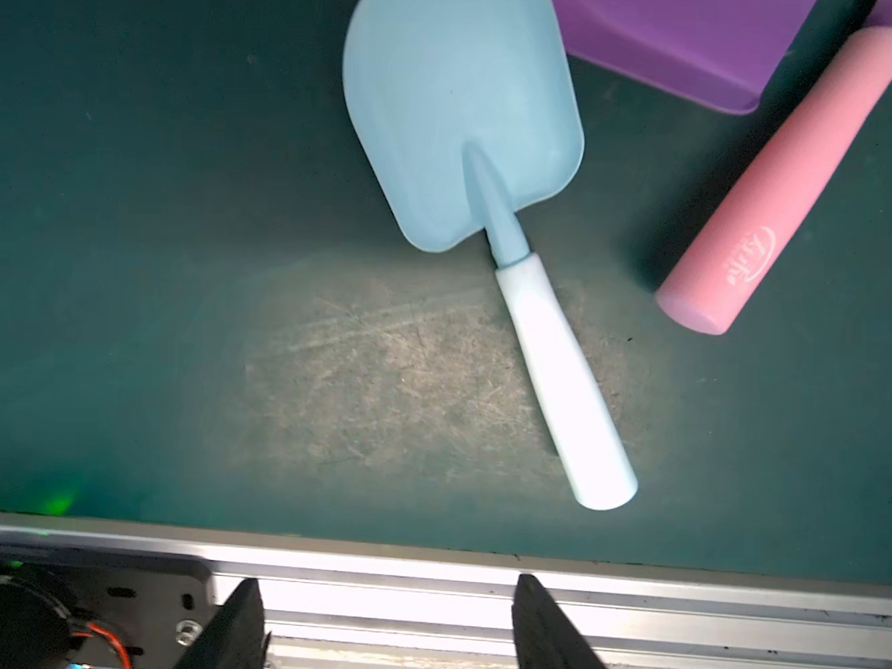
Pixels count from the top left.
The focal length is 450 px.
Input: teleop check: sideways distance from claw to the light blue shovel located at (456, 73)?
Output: 0.023m right.
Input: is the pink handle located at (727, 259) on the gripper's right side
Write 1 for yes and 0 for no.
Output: 1
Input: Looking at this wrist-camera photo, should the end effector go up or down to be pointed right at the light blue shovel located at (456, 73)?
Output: Up.
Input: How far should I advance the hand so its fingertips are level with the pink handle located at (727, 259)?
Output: 0.087m.
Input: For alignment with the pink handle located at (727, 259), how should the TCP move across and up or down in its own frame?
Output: 0.119m right, then 0.033m up.
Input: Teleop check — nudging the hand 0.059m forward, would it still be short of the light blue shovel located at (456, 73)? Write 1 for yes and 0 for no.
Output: 1
